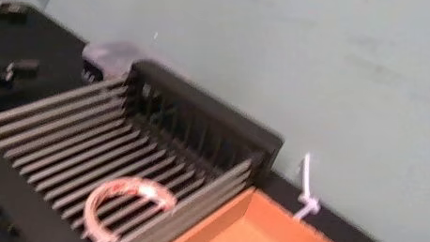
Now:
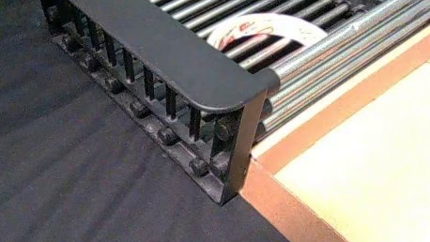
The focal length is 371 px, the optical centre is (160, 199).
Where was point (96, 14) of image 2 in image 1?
out of view
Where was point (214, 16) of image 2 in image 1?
[96, 176]
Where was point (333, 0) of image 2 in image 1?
[185, 167]
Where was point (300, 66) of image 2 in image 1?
[134, 239]
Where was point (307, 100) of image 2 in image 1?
out of view
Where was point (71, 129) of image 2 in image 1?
out of view
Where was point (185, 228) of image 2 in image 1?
out of view
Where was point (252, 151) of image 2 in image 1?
out of view
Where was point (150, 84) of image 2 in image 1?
hidden
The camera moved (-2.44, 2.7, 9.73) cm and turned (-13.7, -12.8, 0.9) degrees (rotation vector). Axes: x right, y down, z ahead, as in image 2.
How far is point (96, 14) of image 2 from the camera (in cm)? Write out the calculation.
Same point in image 1: out of view, so can't triangulate
Estimated depth ≈ 18.4 cm
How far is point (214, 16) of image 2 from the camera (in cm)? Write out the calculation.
Same point in image 1: (96, 176)
Lens distortion: small
Corrected for the turn = (96, 176) rotated by (13.7, 12.8, -0.9) degrees = (178, 85)
Parallax in y = 85 − 16 = 69 px
Pixels from centre = 85 − 199 = -114 px
Depth = (focal length × move down − pixels from centre × move ahead) / parallax = (371 × 2.7 − (-114) × 9.73) / 69 = (1001.7 − (-1109.22)) / 69 = 2110.92 / 69 = 30.6 cm
